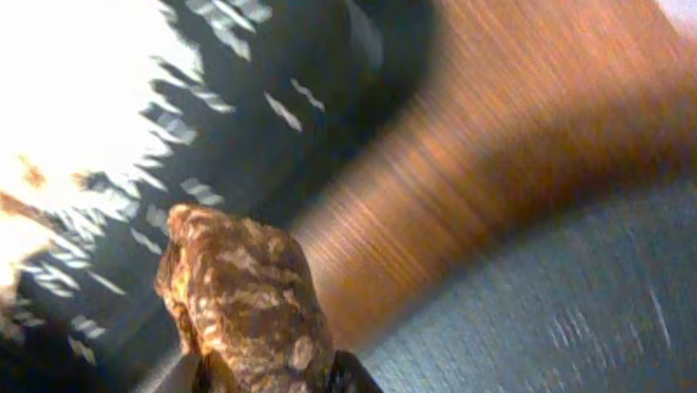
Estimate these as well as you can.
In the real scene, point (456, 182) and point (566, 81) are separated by 0.05 meters, point to point.
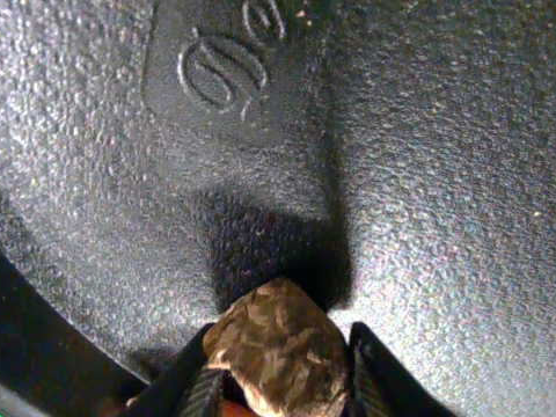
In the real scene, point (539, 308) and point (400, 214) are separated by 0.05 meters, point to point.
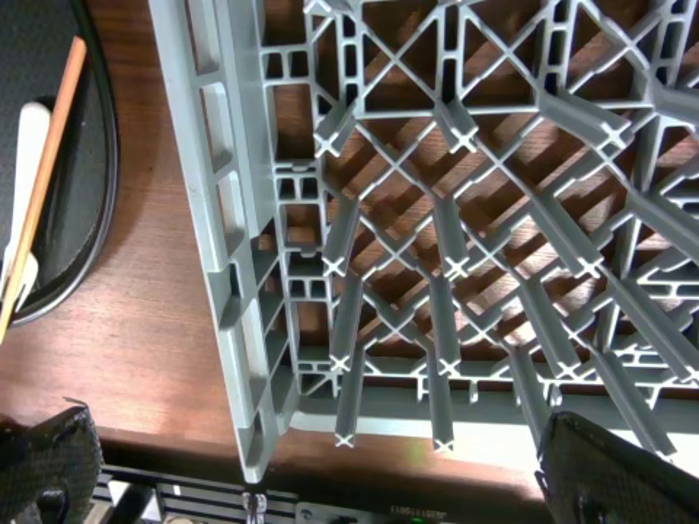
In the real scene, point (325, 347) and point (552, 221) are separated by 0.17 meters, point to point.
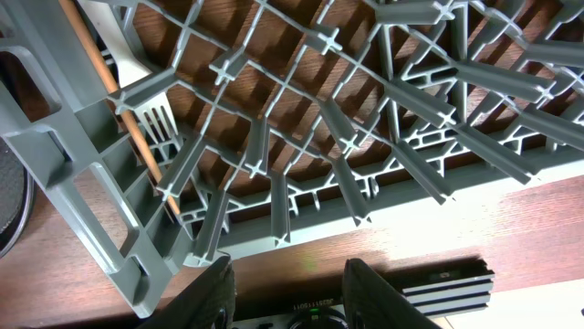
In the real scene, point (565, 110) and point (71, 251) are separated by 0.49 meters, point to point.
